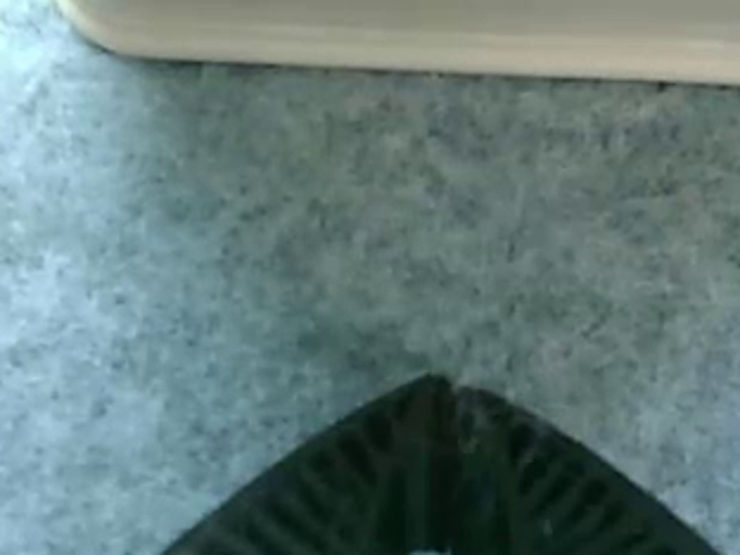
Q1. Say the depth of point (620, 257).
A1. 14.2 centimeters

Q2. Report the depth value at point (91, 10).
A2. 15.7 centimeters

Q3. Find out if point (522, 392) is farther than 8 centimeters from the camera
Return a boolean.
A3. True

